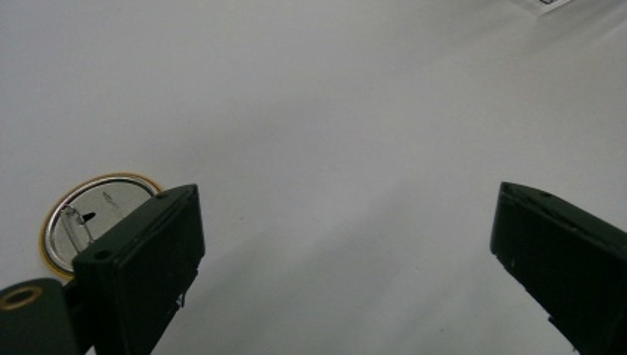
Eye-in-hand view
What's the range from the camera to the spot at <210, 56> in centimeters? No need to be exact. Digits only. 18
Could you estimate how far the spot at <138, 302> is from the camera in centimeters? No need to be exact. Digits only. 6
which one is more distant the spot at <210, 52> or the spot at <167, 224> spot at <210, 52>
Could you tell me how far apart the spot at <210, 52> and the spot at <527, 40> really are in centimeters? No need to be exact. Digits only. 21
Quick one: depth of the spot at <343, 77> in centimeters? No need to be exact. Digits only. 18
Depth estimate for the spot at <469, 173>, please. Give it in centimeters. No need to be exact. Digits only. 15
